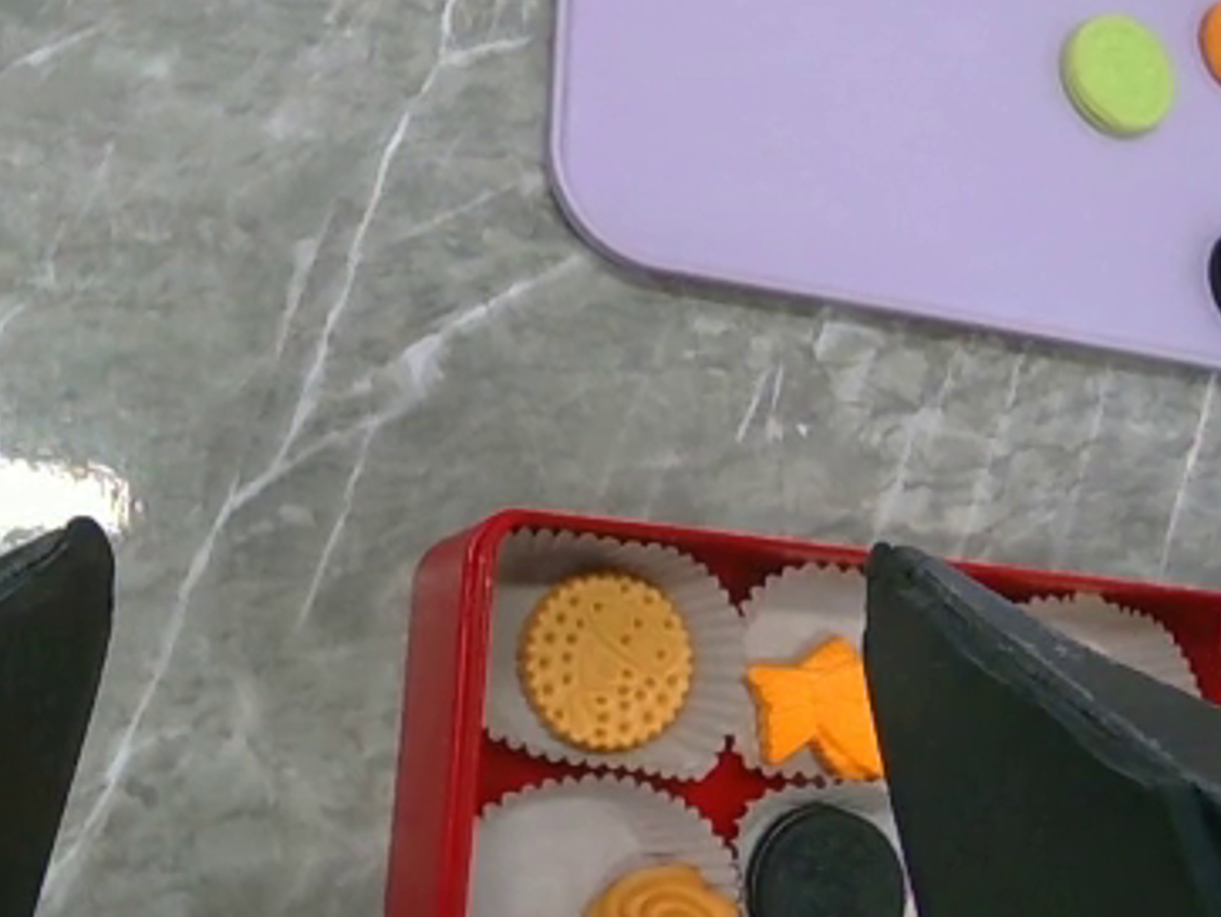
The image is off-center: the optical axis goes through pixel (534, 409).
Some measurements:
In mm, what is the displacement from the camera's optical center to the cookies? Use the axes x right, y up, z backward.
20, -67, -356
